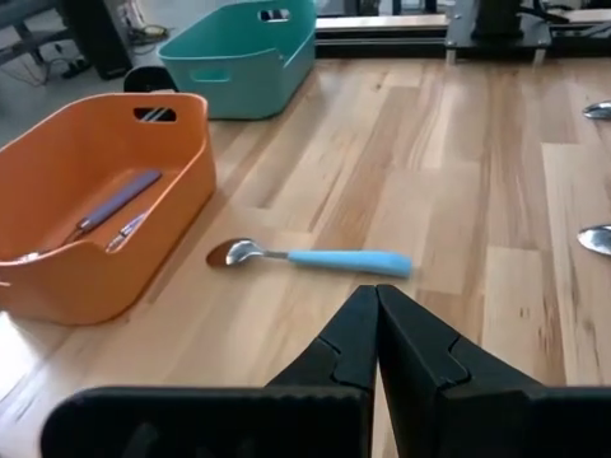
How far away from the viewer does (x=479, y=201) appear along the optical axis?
0.32 metres

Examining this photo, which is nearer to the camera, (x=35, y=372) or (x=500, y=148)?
(x=35, y=372)

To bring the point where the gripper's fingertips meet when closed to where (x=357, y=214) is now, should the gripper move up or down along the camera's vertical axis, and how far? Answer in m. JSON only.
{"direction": "up", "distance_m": 0.032}

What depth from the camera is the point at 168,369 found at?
0.26 metres

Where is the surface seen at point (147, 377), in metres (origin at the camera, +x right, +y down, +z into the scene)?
(-0.096, 0.090, 0.257)

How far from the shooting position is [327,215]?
340 mm

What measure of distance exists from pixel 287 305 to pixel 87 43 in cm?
354.7

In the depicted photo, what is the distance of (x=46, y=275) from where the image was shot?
24.9cm

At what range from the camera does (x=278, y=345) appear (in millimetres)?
257

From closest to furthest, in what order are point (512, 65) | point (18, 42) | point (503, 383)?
point (503, 383)
point (512, 65)
point (18, 42)

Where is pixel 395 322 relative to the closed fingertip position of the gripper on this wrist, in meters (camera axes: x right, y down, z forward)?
(-0.002, -0.001, -0.027)

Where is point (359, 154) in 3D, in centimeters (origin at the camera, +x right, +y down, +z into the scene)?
(5.3, -7.2, 39.8)

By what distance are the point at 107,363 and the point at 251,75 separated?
1.017 feet

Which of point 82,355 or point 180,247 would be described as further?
point 180,247

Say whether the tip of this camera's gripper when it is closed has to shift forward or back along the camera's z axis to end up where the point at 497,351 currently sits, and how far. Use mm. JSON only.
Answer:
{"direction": "forward", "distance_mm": 119}

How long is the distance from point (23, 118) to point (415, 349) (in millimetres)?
3471

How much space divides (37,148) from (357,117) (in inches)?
11.75

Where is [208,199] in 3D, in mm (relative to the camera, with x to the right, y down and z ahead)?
(-86, -27, 379)

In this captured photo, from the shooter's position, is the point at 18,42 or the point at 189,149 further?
the point at 18,42

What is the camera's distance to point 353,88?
508 mm

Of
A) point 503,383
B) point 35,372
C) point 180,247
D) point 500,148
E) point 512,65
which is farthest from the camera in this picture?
point 512,65

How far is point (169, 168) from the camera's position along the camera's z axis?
41.5cm

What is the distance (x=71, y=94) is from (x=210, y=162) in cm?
328.9

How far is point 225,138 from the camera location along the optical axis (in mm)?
466

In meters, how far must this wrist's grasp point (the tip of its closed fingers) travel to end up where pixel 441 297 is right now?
0.17

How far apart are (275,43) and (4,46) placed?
3.77 meters

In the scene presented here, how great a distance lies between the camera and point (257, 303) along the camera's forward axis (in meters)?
0.28
